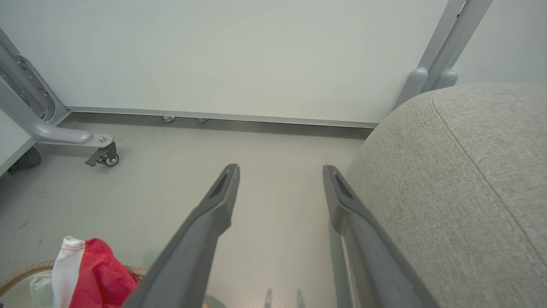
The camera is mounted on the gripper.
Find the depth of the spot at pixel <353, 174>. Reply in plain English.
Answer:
The spot at pixel <353, 174> sits 11.8 inches from the camera.
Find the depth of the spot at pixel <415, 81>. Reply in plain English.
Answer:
The spot at pixel <415, 81> sits 17.6 inches from the camera.
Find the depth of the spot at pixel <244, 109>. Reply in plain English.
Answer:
The spot at pixel <244, 109> sits 21.9 inches from the camera.
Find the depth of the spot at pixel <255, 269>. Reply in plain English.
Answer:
The spot at pixel <255, 269> sits 15.4 inches from the camera.
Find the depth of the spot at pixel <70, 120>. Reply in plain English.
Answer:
The spot at pixel <70, 120> sits 26.4 inches from the camera.
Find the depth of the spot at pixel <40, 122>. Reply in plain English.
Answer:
The spot at pixel <40, 122> sits 19.2 inches from the camera.
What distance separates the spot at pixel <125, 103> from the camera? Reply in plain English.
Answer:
The distance between the lens and the spot at pixel <125, 103> is 22.5 inches.
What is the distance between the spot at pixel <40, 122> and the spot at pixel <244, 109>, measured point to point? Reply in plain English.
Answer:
As the crow flies, the spot at pixel <40, 122> to the spot at pixel <244, 109> is 19.9 inches.
